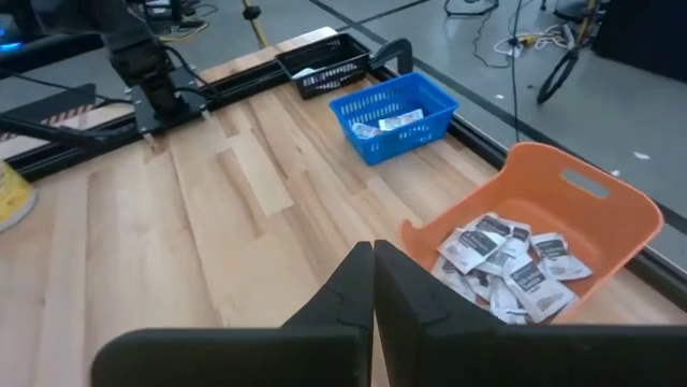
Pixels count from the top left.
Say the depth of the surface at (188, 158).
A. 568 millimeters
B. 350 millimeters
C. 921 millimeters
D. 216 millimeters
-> A
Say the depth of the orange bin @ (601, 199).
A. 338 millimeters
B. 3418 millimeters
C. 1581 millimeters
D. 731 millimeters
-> A
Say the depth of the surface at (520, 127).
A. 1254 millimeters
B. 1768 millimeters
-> B
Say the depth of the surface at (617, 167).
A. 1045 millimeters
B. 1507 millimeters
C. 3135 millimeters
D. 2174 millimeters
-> B
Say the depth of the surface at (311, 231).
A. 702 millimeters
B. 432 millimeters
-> B
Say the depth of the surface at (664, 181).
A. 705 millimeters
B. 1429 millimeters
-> B
